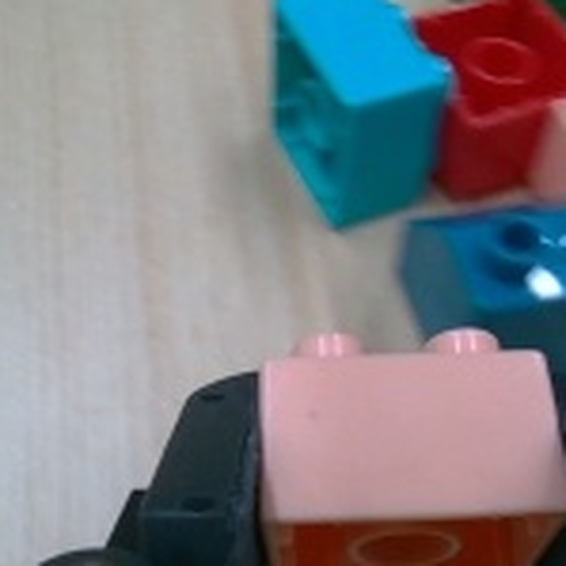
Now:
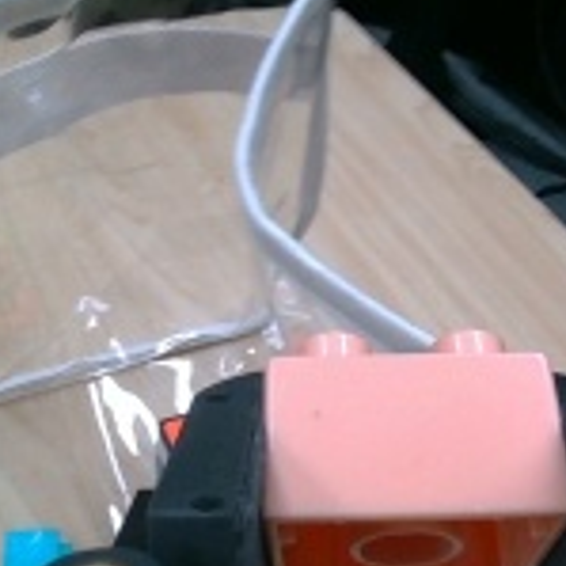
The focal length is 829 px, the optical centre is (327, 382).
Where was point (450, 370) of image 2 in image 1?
moved
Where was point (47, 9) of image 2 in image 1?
out of view
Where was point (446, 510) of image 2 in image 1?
moved
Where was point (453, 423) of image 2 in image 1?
moved
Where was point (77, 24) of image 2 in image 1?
out of view
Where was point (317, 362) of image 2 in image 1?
moved
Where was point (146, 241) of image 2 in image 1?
out of view
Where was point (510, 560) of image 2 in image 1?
on the gripper
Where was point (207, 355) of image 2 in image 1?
out of view
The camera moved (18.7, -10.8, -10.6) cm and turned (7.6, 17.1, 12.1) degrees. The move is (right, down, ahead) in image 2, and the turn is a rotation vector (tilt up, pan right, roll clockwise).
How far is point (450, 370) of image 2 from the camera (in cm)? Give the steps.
In image 1: it moved, so can't triangulate
Estimated depth ~ 9.3 cm
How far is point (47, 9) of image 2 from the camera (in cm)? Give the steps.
In image 1: out of view, so can't triangulate
Estimated depth ~ 21.4 cm
